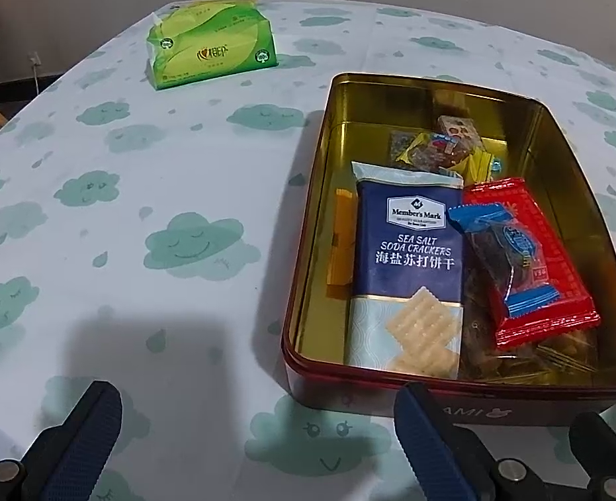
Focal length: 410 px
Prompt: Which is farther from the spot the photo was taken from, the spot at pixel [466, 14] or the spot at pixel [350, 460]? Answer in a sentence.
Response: In terms of distance to the camera, between the spot at pixel [466, 14] and the spot at pixel [350, 460] the larger belongs to the spot at pixel [466, 14].

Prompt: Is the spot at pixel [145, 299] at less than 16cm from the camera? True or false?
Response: False

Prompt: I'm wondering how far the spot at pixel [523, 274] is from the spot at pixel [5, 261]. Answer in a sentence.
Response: Measured point to point, the spot at pixel [5, 261] and the spot at pixel [523, 274] are 35cm apart.

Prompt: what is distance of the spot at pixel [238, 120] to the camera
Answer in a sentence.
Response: In this image, the depth of the spot at pixel [238, 120] is roughly 35cm.

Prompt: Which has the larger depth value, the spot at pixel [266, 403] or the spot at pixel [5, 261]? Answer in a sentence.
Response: Given the spot at pixel [266, 403] and the spot at pixel [5, 261], the farther one from the lens is the spot at pixel [5, 261].

